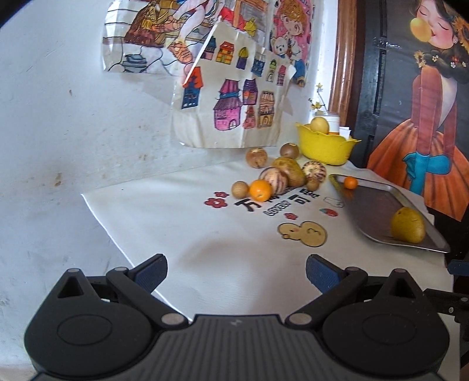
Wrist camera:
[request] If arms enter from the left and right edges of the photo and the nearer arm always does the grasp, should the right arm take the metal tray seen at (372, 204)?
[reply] yes
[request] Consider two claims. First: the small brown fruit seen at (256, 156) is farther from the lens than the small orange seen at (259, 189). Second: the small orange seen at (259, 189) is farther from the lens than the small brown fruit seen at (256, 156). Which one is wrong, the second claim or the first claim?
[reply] the second claim
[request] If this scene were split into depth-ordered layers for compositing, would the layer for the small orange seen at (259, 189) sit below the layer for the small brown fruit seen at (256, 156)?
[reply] no
